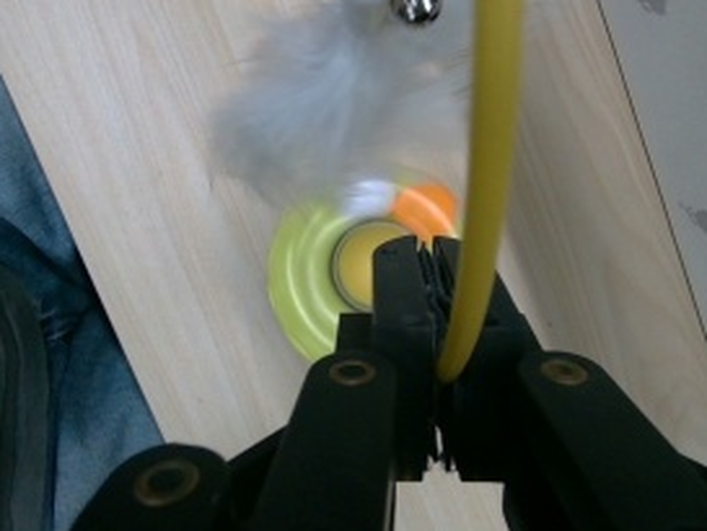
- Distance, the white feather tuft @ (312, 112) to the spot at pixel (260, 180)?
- ~4.1 cm
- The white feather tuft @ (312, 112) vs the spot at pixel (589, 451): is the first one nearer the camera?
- no
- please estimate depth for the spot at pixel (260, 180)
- ~27.7 cm
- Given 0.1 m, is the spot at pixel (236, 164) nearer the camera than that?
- no
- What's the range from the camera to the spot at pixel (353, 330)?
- ~10.3 cm
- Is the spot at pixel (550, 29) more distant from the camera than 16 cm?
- yes
